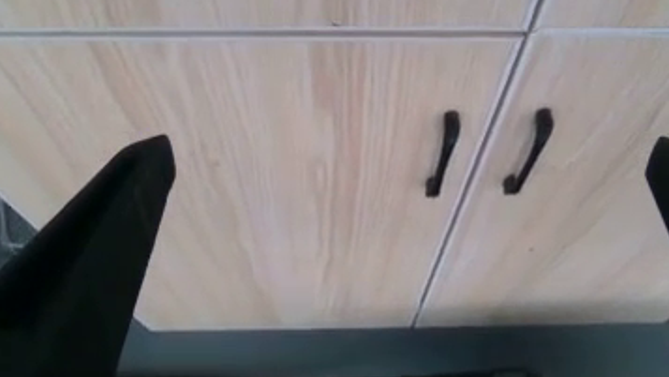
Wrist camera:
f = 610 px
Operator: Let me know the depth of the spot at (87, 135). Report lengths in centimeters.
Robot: 49.2 centimeters
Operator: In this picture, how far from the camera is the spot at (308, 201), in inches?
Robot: 23.3 inches
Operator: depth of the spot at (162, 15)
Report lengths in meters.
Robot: 0.376 meters
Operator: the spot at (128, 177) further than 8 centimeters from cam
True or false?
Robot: True
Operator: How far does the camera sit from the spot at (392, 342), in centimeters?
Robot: 100.8 centimeters
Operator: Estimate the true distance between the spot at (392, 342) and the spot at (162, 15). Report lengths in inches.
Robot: 29.4 inches
